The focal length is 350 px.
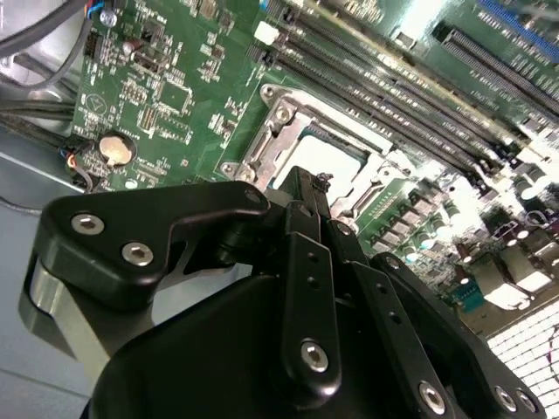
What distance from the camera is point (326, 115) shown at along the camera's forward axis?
0.624 ft

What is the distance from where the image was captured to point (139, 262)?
0.069 metres

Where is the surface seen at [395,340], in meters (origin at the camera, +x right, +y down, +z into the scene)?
(0.026, 0.029, 0.075)

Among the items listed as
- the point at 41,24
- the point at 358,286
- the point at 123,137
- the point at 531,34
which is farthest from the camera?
the point at 123,137

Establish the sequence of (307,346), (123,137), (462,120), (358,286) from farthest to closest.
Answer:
(123,137) > (462,120) > (358,286) > (307,346)

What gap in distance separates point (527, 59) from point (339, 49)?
9.1 cm

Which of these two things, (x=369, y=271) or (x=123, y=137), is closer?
(x=369, y=271)

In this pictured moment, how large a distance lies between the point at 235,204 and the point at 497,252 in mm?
215

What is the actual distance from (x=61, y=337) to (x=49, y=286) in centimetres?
1.4

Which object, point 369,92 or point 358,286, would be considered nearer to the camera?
point 358,286

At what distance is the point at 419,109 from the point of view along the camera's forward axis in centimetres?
18.3

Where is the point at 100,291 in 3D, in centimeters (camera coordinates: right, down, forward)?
(-3.4, 1.6, 6.7)

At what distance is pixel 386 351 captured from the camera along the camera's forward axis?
0.073 meters

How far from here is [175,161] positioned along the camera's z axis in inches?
8.63

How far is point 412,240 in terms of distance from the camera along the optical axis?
240 millimetres

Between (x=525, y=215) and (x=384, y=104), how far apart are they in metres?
0.122

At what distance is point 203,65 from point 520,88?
0.158 metres

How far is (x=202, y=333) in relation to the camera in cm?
6.6

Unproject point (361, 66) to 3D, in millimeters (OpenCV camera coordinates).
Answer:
(42, -71, 172)

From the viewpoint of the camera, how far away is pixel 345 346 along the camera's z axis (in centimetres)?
7.8

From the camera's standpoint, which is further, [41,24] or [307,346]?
[41,24]

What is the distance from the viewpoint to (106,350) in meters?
0.061

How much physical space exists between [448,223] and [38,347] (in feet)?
0.776
